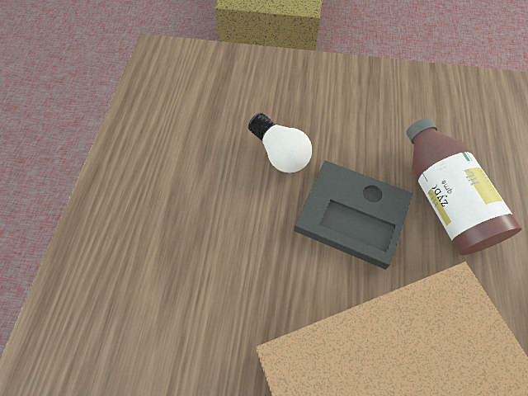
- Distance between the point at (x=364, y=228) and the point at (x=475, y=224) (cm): 10.2
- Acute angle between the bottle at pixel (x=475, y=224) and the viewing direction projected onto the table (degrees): 17
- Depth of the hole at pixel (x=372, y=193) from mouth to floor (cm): 0.6
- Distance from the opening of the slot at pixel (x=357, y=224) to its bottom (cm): 0.6
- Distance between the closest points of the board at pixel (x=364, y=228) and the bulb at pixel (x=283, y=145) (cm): 1.6
